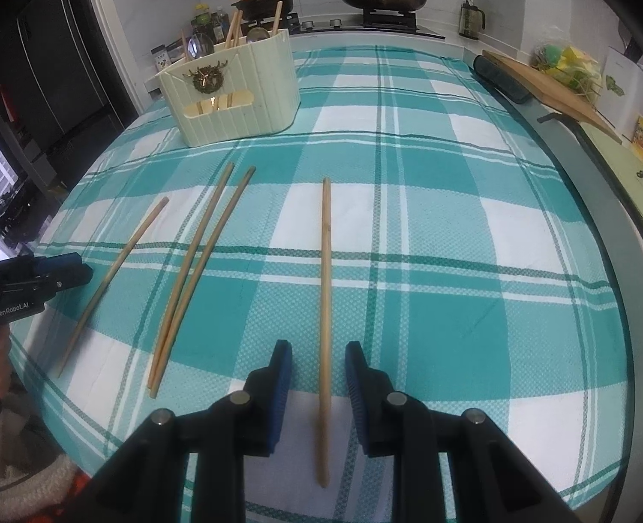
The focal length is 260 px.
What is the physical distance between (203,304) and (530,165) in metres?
0.38

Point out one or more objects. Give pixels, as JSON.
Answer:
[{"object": "wooden board", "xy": [549, 88]}, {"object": "stove", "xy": [381, 15]}, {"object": "dark case", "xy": [501, 79]}]

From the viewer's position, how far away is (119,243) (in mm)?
229

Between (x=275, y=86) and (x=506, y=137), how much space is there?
0.31 m

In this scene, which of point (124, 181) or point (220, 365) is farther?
point (124, 181)

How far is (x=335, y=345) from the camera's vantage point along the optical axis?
153 mm

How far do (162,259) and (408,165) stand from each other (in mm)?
248

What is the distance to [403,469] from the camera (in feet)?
0.16

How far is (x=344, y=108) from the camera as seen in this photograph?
0.32 m

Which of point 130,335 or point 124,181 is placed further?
point 124,181

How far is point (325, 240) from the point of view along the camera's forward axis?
0.20 meters

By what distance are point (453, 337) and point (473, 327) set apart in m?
0.02

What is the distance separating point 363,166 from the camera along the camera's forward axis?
24.4 cm

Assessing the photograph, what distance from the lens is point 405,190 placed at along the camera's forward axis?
0.22m

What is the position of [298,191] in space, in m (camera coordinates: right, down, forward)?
(-0.021, -0.063, 0.231)

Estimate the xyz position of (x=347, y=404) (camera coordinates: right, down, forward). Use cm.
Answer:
(1.5, 8.0, 13.2)

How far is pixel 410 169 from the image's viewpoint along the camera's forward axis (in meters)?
0.23

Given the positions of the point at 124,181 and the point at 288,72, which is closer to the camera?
the point at 288,72
